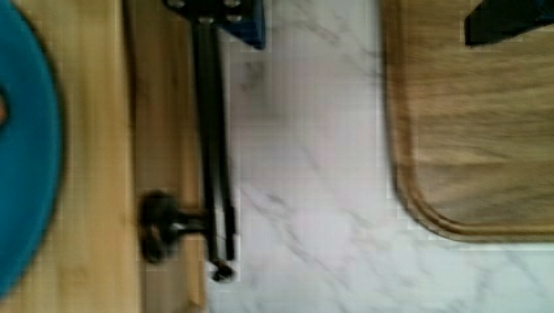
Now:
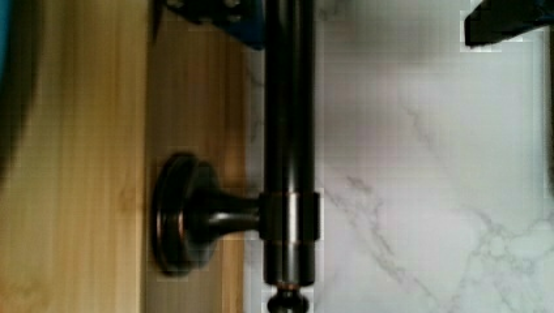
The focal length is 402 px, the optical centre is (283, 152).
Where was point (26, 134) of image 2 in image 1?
[68, 189]
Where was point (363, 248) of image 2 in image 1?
[281, 242]
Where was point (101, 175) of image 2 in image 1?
[110, 208]
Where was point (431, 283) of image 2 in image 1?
[325, 261]
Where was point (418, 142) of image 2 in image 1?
[312, 169]
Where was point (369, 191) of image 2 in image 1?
[283, 204]
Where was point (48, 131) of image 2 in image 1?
[80, 186]
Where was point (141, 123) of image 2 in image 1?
[130, 179]
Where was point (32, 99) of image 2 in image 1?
[70, 170]
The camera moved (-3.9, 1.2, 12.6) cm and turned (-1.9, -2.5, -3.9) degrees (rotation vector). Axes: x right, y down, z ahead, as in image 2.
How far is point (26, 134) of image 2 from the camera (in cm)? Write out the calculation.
In image 1: (68, 189)
Lens distortion: small
Without the rotation = (68, 189) rotated by (1.9, 2.5, 3.9) degrees = (89, 161)
Parallax in x = 89 - 26 = 63 px
Pixels from centre = 89 - 283 = -194 px
Depth = (focal length * move right - pixels from centre * move ahead) / parallax = (402 * (-3.9) - (-194) * 12.6) / 63 = (-1567.8 - (-2444.4)) / 63 = 876.6 / 63 = 13.9 cm
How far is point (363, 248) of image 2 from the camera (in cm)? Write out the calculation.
In image 1: (281, 242)
Lens distortion: small
Without the rotation = (281, 242) rotated by (1.9, 2.5, 3.9) degrees = (293, 228)
Parallax in x = 293 - 363 = -70 px
Pixels from centre = 293 - 283 = 10 px
Depth = (focal length * move right - pixels from centre * move ahead) / parallax = (402 * (-3.9) - 10 * 12.6) / (-70) = (-1567.8 - 126) / (-70) = -1693.8 / (-70) = 24.2 cm
